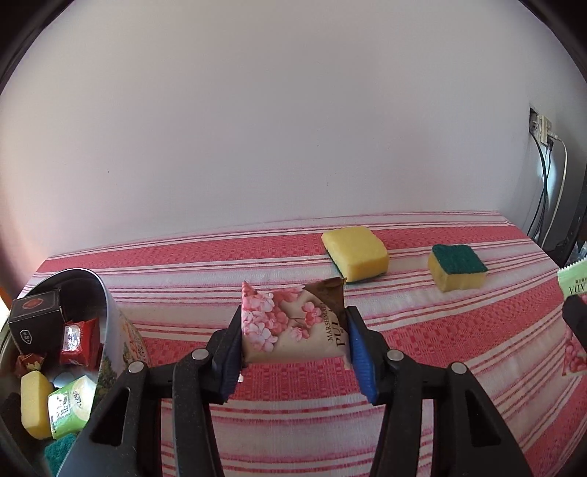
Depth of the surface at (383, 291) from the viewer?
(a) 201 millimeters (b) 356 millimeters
(a) 201 millimeters
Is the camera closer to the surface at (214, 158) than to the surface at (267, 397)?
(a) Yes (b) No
(b) No
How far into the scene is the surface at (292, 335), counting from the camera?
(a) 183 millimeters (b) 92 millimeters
(b) 92 millimeters
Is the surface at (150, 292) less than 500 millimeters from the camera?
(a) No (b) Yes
(b) Yes
